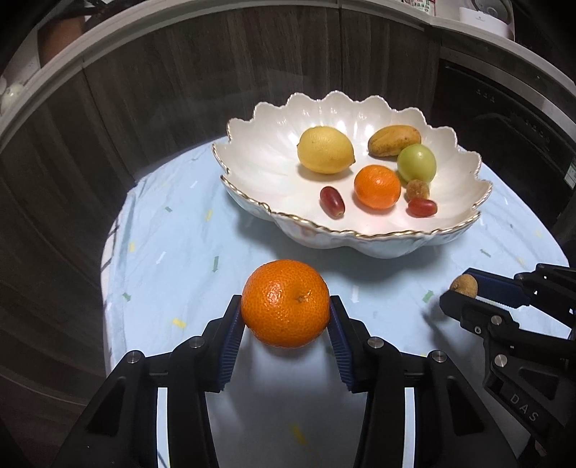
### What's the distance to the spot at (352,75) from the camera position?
45.5 centimeters.

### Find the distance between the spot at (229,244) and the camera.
19.7 centimeters.

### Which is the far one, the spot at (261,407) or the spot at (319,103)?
The spot at (319,103).

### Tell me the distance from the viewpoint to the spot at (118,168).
39.3 centimeters.

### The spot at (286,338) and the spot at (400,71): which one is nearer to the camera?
The spot at (286,338).

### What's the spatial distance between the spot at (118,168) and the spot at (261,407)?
55.3 centimeters.

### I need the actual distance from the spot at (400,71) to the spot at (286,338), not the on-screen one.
79.5 centimeters.

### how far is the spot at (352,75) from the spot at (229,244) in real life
58.1 centimeters.

